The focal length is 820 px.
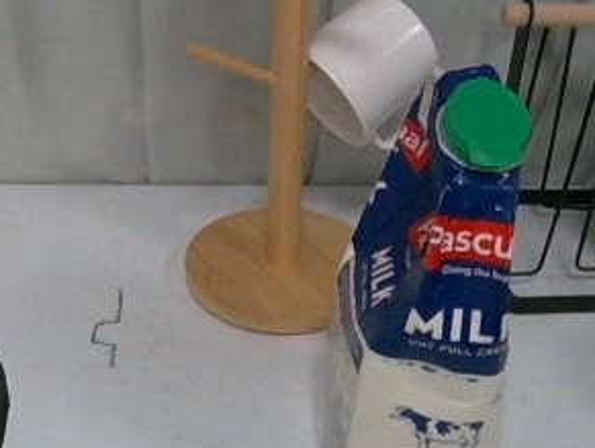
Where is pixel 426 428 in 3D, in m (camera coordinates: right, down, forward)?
(0.052, 0.082, 0.337)

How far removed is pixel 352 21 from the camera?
1.544 ft

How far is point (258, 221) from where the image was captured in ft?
1.860

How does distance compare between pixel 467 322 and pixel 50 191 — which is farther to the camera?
pixel 50 191

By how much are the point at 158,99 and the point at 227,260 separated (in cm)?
12.6

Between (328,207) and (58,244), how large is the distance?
0.649ft

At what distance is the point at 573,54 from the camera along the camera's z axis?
0.545 meters

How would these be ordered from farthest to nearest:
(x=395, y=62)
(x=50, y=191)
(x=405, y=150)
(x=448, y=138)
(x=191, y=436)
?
1. (x=50, y=191)
2. (x=395, y=62)
3. (x=191, y=436)
4. (x=405, y=150)
5. (x=448, y=138)

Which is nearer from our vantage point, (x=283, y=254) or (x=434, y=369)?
(x=434, y=369)

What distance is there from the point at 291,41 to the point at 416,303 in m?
0.193

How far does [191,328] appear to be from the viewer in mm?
496

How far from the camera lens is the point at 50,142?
0.589 meters

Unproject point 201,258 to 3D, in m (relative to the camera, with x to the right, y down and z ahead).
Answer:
(-0.063, 0.022, 0.529)

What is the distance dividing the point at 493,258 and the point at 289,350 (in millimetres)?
213

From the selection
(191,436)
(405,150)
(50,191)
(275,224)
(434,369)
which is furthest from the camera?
(50,191)

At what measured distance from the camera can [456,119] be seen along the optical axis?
28.4 cm

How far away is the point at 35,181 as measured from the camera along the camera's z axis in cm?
61.8

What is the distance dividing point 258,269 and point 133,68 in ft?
0.533

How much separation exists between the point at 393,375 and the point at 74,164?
0.364 meters

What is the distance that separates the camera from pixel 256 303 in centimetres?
49.6

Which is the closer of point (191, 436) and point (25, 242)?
point (191, 436)

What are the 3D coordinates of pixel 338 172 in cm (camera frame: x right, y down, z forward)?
(3.1, -4.0, 63.3)

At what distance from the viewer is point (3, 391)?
101 mm
